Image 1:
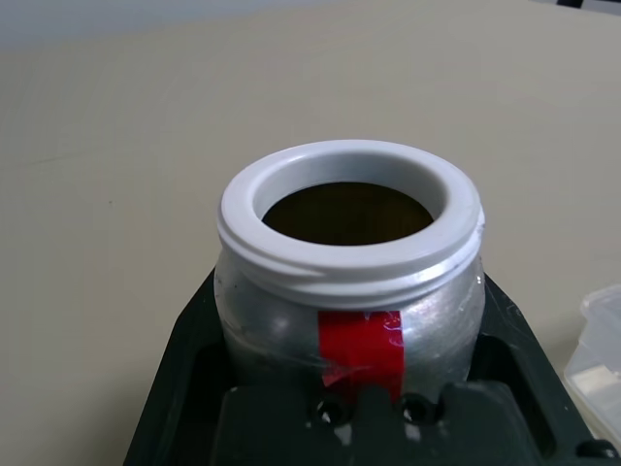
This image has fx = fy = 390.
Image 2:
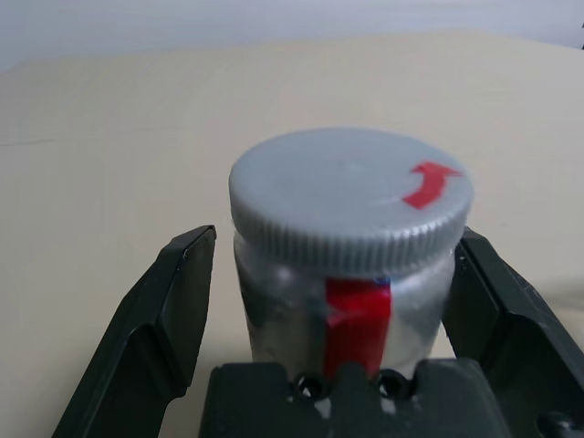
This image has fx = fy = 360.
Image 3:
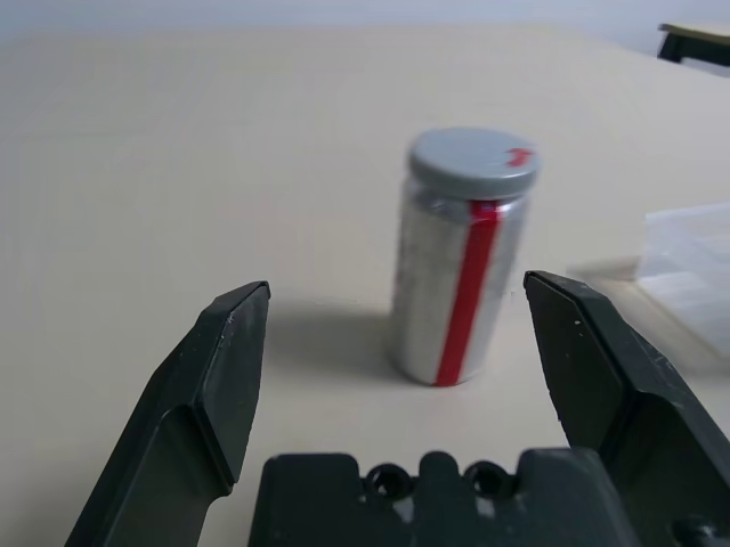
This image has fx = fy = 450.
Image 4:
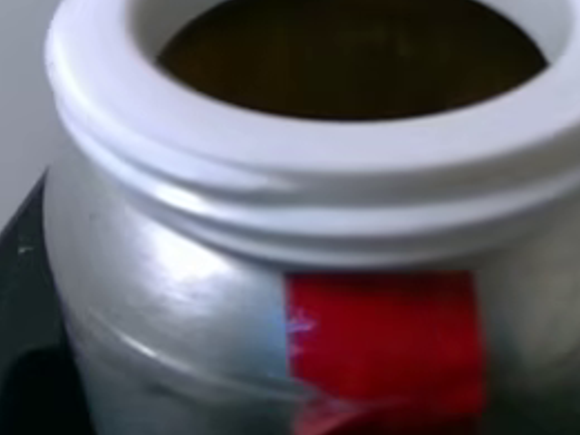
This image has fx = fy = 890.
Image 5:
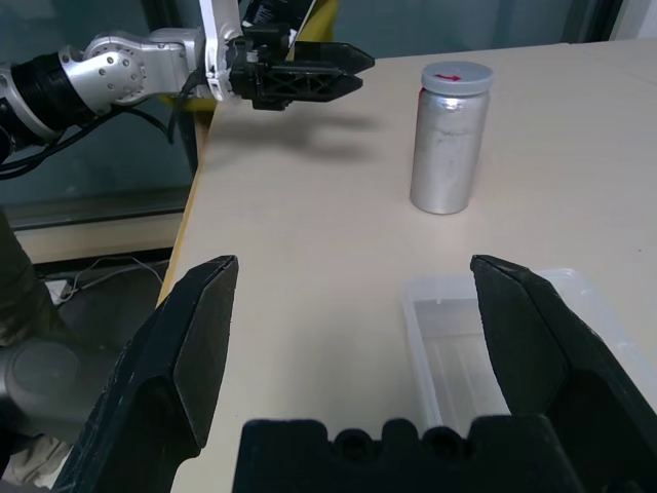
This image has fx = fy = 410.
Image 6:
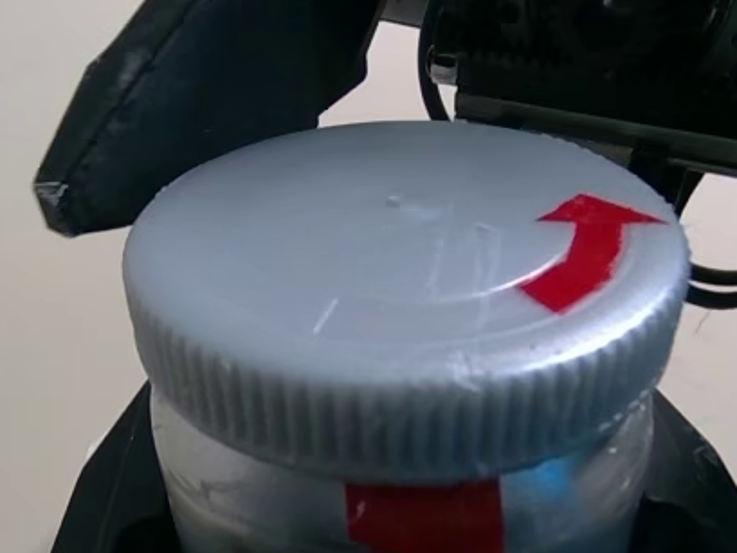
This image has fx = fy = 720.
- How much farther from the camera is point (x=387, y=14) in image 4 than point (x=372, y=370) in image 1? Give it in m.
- 0.031 m
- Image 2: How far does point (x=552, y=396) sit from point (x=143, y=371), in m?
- 0.082 m
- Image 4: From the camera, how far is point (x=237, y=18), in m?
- 0.098 m
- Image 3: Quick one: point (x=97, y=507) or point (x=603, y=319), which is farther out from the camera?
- point (x=603, y=319)
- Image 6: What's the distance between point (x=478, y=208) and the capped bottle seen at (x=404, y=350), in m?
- 0.025 m
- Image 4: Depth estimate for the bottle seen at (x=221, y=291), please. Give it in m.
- 0.071 m
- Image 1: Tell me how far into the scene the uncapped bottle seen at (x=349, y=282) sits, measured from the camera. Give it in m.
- 0.066 m
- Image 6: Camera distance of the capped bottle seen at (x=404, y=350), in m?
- 0.062 m
